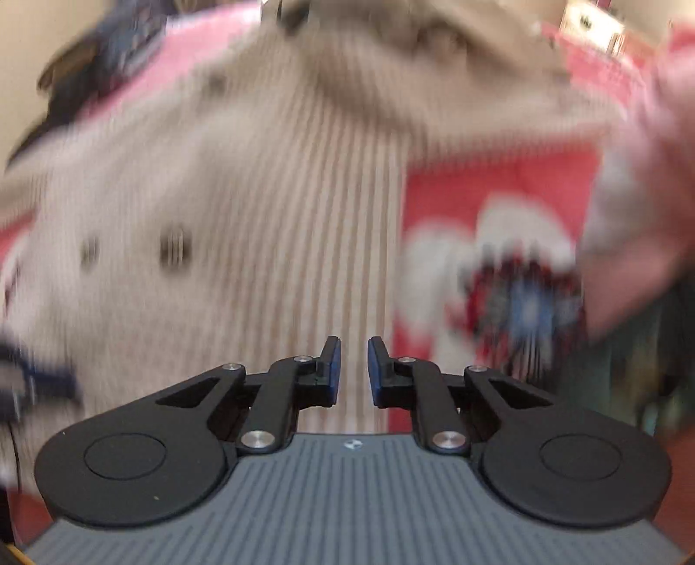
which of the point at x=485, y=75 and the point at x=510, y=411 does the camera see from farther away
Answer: point at x=485, y=75
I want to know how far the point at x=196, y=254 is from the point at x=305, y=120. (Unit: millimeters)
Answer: 177
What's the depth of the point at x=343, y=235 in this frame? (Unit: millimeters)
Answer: 254
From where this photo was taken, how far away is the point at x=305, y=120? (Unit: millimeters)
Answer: 312
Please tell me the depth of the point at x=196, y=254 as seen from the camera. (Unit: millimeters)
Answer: 249
